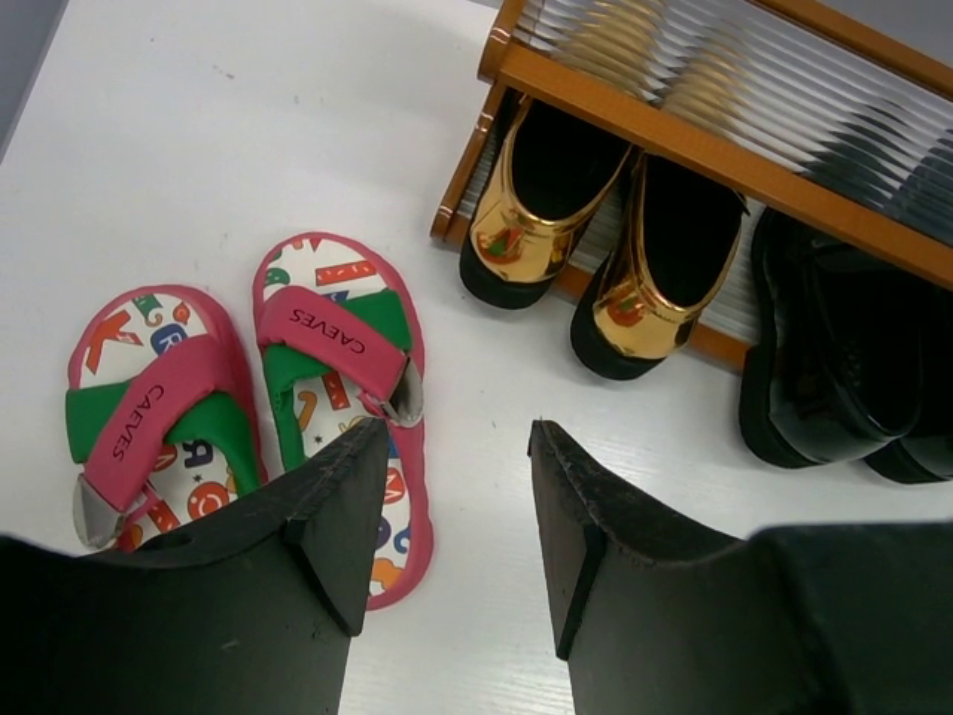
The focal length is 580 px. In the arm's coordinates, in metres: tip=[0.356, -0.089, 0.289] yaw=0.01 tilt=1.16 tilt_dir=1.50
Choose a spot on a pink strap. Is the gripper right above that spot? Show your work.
Pink strap: pixel (303, 321)
Spot straight below the gripper: (409, 485)
Error right in the image ~ -0.067 m
Error up in the image ~ 0.090 m
Image right, in the arm's axes = (cos(yaw), sin(yaw)) = (cos(0.01), sin(0.01)) = (1.000, 0.010)
Image up, in the arm's axes = (-sin(yaw), cos(yaw)) = (-0.010, 1.000)
Move = error right * image right + error up * image up = -0.067 * (1.000, 0.010) + 0.090 * (-0.010, 1.000) = (-0.068, 0.089) m
Goal = tip + move = (0.356, -0.089) + (-0.068, 0.089) = (0.288, 0.000) m
Length of the move = sqrt((-0.068)**2 + 0.089**2) = 0.112 m
Lined up (within 0.02 m)? 0.112 >= 0.02, so no
